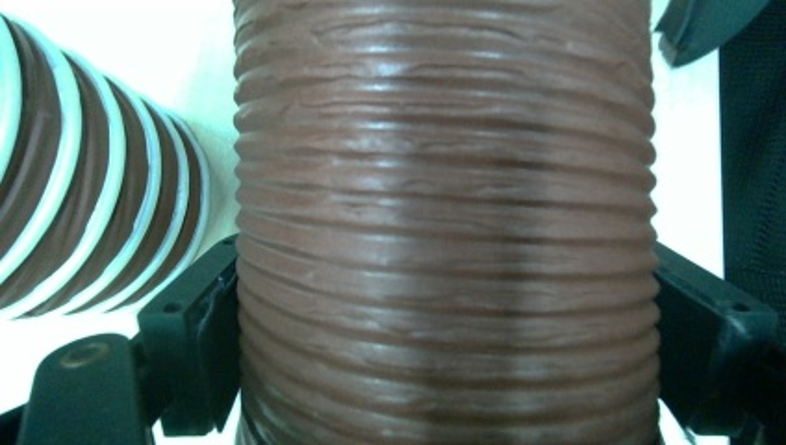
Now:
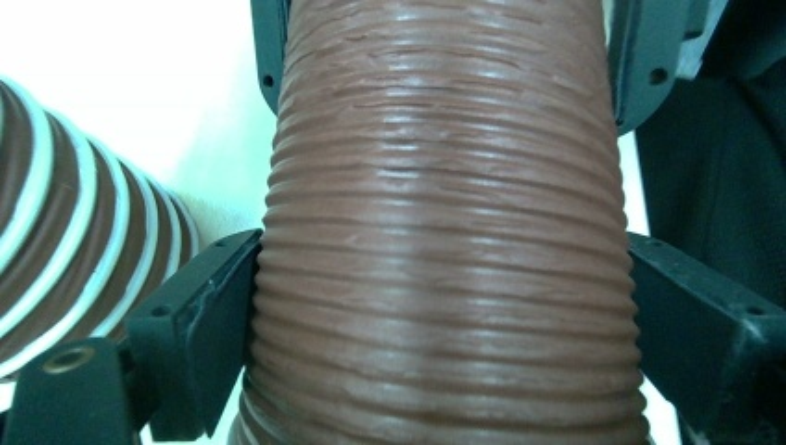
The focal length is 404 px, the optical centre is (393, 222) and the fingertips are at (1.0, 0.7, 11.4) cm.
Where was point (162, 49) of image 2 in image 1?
out of view
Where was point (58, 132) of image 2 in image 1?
[27, 47]
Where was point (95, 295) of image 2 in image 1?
[100, 232]
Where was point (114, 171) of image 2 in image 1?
[102, 94]
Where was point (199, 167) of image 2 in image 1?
[204, 90]
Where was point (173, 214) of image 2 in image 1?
[177, 141]
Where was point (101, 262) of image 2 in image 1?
[101, 196]
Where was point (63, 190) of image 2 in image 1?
[42, 118]
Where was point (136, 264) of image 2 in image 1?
[140, 199]
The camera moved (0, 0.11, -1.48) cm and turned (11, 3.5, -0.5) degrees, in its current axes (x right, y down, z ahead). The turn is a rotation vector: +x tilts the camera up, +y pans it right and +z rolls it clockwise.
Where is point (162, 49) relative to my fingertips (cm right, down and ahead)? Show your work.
In image 1: out of view, so can't triangulate
Depth ~ 21.7 cm
Right of the camera ~ -12.6 cm
Down from the camera ~ -9.5 cm
From the fingertips = (right, down, depth) - fingertips = (-12.6, -9.5, 21.7) - (1.0, 0.7, 11.4) = (-13.6, -10.2, 10.3) cm
Would the fingertips close on that exact spot? no
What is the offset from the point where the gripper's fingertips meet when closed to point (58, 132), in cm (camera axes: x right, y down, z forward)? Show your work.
In image 1: (27, 47)
Lens distortion: small
Corrected for the turn = (27, 47) rotated by (-11, -3.5, 0.5) degrees = (7, 123)
Shift in x = 7 - 58 = -51 px
Pixels from centre = 7 - 393 = -386 px
Depth = (focal length * move right - pixels from centre * move ahead) / shift = (404 * 0 - (-386) * (-1.48)) / (-51) = (0 - 571.28) / (-51) = -571.28 / (-51) = 11.2 cm
Right of the camera = (x - centre x) * depth / focal length = (58 - 393) * 11.2 / 404 = -9.3 cm
Down from the camera = (y - centre y) * depth / focal length = (132 - 222) * 11.2 / 404 = -2.5 cm
From the fingertips = (right, down, depth) - fingertips = (-9.3, -2.5, 11.2) - (1.0, 0.7, 11.4) = (-10.3, -3.2, -0.2) cm
Would the fingertips close on that exact spot? no
